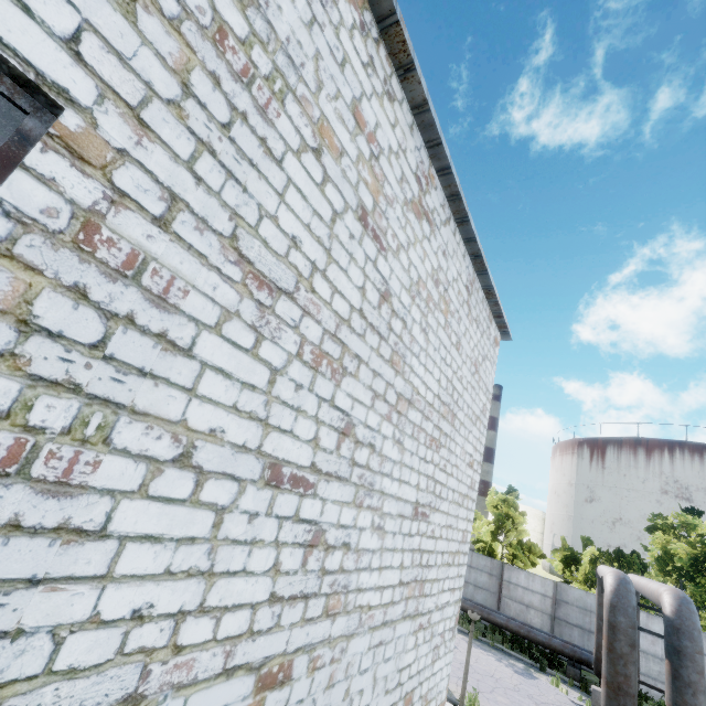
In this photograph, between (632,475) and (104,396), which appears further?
(632,475)

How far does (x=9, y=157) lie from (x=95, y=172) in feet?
1.26

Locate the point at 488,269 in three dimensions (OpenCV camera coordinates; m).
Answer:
(3.30, -2.03, 8.62)

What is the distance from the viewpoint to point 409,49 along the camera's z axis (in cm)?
483

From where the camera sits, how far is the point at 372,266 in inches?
188

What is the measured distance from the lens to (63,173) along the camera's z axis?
2.03m

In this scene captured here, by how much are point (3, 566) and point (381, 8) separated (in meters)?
6.50

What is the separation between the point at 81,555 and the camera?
7.09ft

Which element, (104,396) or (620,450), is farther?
(620,450)

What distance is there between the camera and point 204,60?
2.71 meters

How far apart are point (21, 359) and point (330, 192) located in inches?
126

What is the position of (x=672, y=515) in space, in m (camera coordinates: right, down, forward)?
(22.84, 11.64, 25.25)

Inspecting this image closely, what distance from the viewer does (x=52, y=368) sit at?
2016mm

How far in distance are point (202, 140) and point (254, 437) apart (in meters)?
2.47

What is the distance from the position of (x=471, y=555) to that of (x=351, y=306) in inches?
1002

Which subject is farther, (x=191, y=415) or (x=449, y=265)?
(x=449, y=265)

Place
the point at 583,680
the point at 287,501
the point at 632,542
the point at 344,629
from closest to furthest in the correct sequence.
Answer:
the point at 287,501, the point at 344,629, the point at 583,680, the point at 632,542

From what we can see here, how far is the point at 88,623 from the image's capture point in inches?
86.9

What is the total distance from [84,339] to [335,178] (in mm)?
3088

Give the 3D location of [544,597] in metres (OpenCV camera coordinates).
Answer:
(11.35, 14.49, 20.94)

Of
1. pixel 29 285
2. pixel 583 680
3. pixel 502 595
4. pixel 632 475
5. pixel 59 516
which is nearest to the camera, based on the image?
pixel 29 285

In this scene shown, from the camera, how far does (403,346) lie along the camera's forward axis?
5625 mm

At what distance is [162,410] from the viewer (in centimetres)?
254
